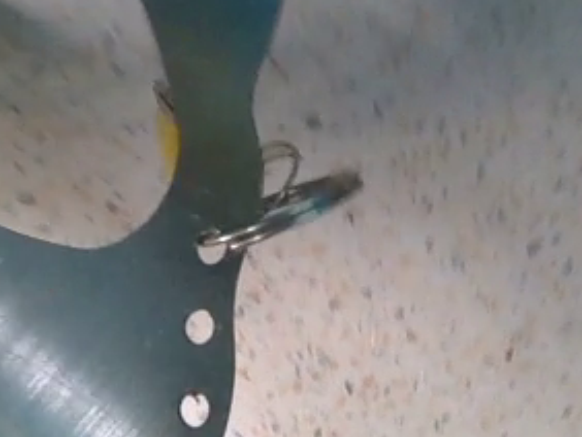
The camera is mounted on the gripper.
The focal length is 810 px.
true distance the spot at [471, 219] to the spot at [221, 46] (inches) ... 2.9
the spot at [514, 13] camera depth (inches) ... 7.8
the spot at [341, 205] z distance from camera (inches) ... 7.8
